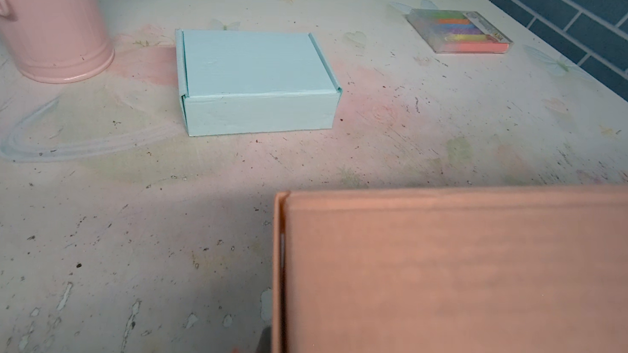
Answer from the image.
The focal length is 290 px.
If the gripper sweeps from the far left of the camera view to the far right, does it pass the lid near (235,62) after or before passing its current position?
before

Were the lid moved across to the gripper's other side, would it appear left of the gripper in the image?
no

